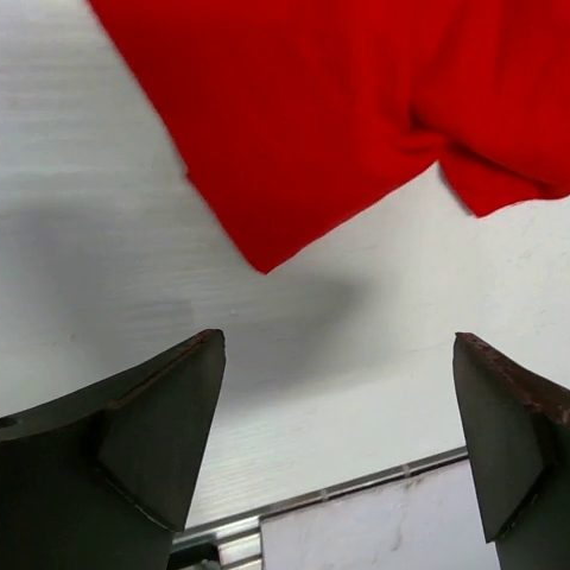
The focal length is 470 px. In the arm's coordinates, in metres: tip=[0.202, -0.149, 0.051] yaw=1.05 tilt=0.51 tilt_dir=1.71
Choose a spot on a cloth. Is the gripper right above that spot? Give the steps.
Cloth: pixel (303, 107)
Going straight down, the gripper lands at: (296, 278)
Error right in the image ≈ 0.006 m
Error up in the image ≈ 0.064 m
Image right, in the arm's axes = (cos(yaw), sin(yaw)) = (cos(1.05), sin(1.05)) = (0.498, 0.867)
Image up, in the arm's axes = (-sin(yaw), cos(yaw)) = (-0.867, 0.498)
Move = error right × image right + error up × image up = 0.006 × (0.498, 0.867) + 0.064 × (-0.867, 0.498) = (-0.053, 0.037) m
New position = tip + move = (0.202, -0.149) + (-0.053, 0.037) = (0.149, -0.112) m
Length of the move = √((-0.053)² + 0.037²) = 0.065 m
Lined up (within 0.02 m)? 0.065 ≥ 0.02, so no
